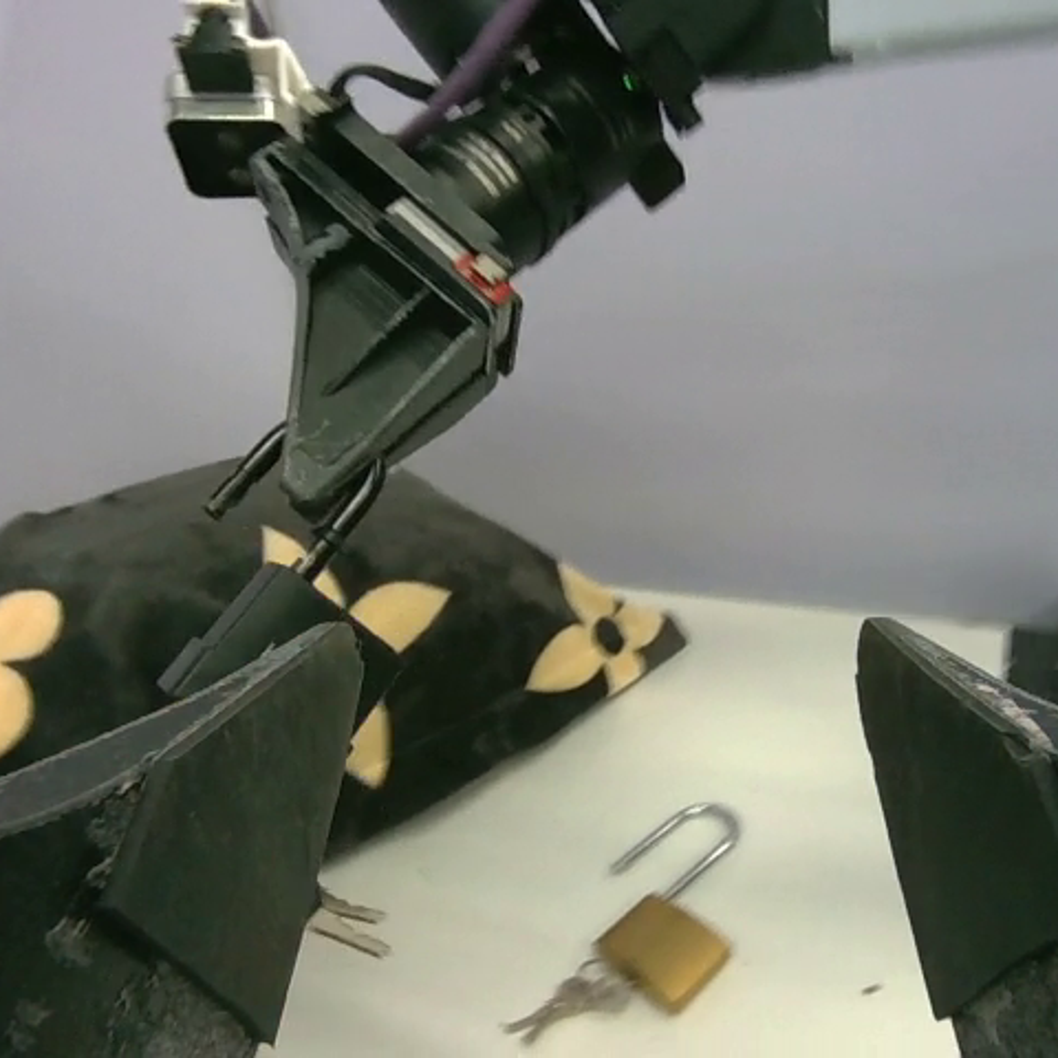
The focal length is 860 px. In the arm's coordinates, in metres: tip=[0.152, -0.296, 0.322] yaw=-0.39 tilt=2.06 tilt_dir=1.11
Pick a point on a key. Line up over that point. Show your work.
Key: at (589, 992)
Going straight down, the gripper lands: below the image
Error right in the image ~ -0.051 m
Error up in the image ~ 0.180 m
Image right, in the arm's axes = (cos(yaw), sin(yaw)) = (cos(-0.39), sin(-0.39)) = (0.925, -0.380)
Image up, in the arm's axes = (-sin(yaw), cos(yaw)) = (0.380, 0.925)
Move = error right * image right + error up * image up = -0.051 * (0.925, -0.380) + 0.180 * (0.380, 0.925) = (0.021, 0.186) m
New position = tip + move = (0.152, -0.296) + (0.021, 0.186) = (0.173, -0.110) m
Length of the move = sqrt(0.021**2 + 0.186**2) = 0.187 m
Lined up already (within 0.02 m)? 0.187 >= 0.02, so no
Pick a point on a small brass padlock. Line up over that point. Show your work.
Small brass padlock: at (662, 948)
Going straight down, the gripper lands: below the image
Error right in the image ~ -0.013 m
Error up in the image ~ 0.192 m
Image right, in the arm's axes = (cos(yaw), sin(yaw)) = (cos(-0.39), sin(-0.39)) = (0.925, -0.380)
Image up, in the arm's axes = (-sin(yaw), cos(yaw)) = (0.380, 0.925)
Move = error right * image right + error up * image up = -0.013 * (0.925, -0.380) + 0.192 * (0.380, 0.925) = (0.061, 0.183) m
New position = tip + move = (0.152, -0.296) + (0.061, 0.183) = (0.213, -0.113) m
Length of the move = sqrt(0.061**2 + 0.183**2) = 0.193 m
Lined up already (within 0.02 m)? 0.193 >= 0.02, so no
